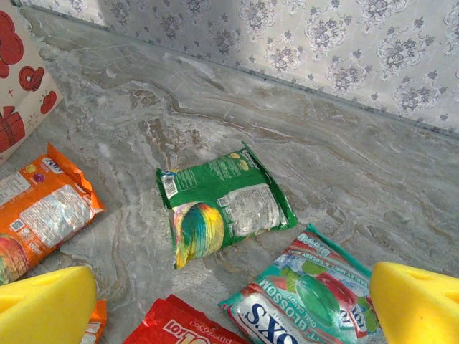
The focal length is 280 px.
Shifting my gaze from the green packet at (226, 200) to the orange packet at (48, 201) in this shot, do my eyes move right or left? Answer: Left.
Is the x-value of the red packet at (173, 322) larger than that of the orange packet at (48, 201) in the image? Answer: Yes.
